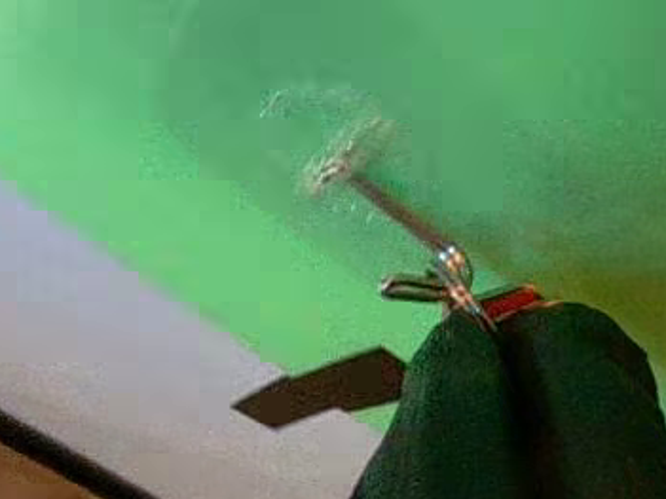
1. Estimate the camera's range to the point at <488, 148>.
It's roughly 9.2 cm from the lens.
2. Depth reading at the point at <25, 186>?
Roughly 15.1 cm.
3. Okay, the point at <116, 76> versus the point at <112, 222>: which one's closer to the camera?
The point at <116, 76> is closer.
